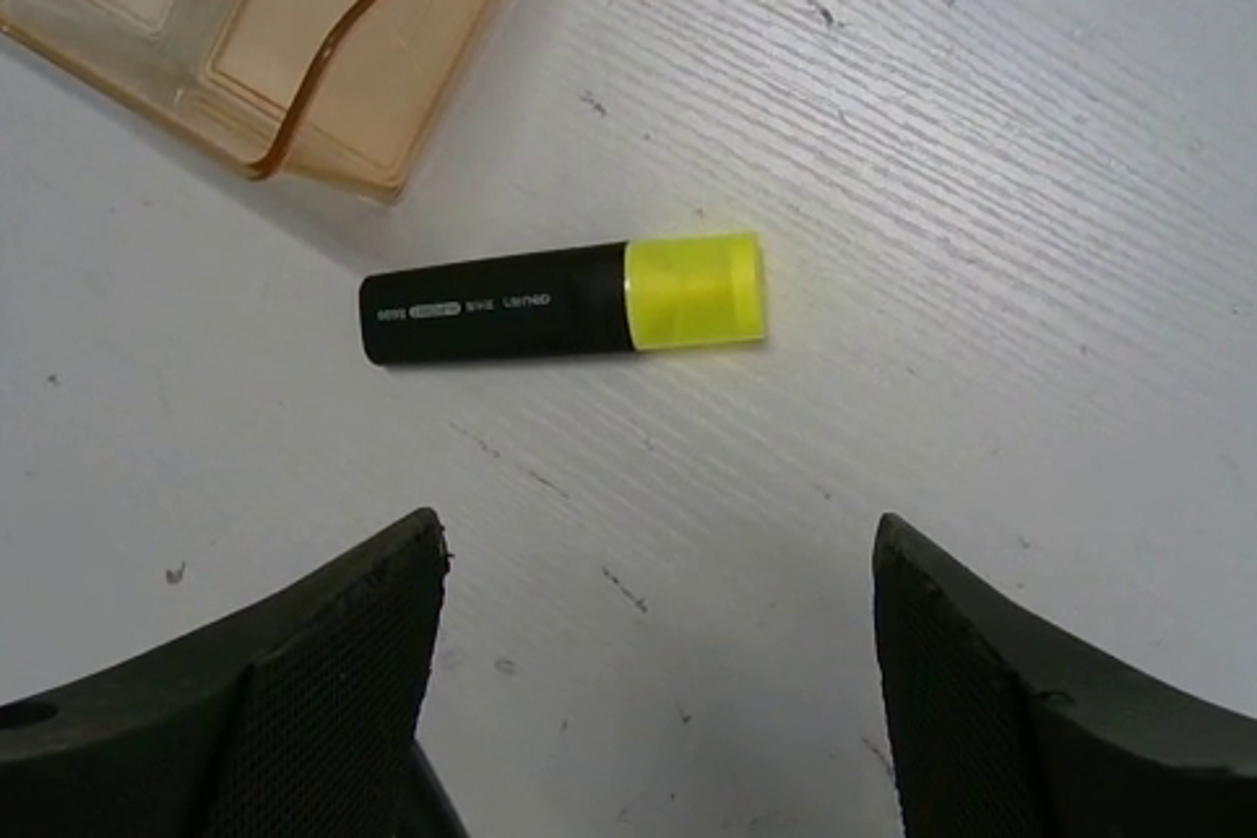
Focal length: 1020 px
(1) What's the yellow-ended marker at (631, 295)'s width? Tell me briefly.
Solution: To grasp the yellow-ended marker at (631, 295), the gripper must open about 1.0in.
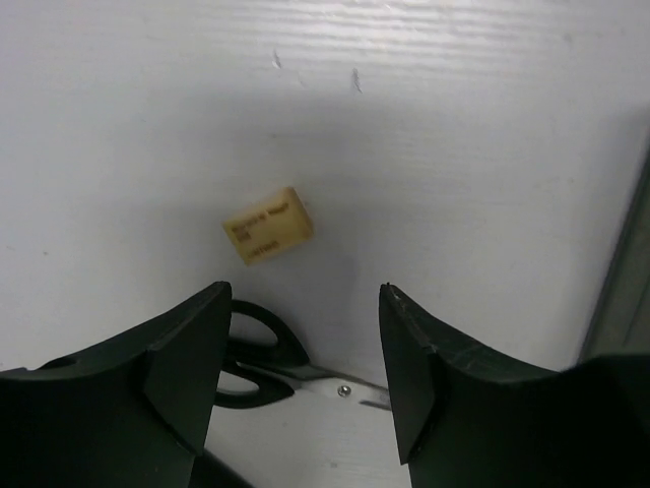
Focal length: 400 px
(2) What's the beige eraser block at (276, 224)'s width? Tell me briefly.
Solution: To grasp the beige eraser block at (276, 224), the gripper must open about 0.9in.
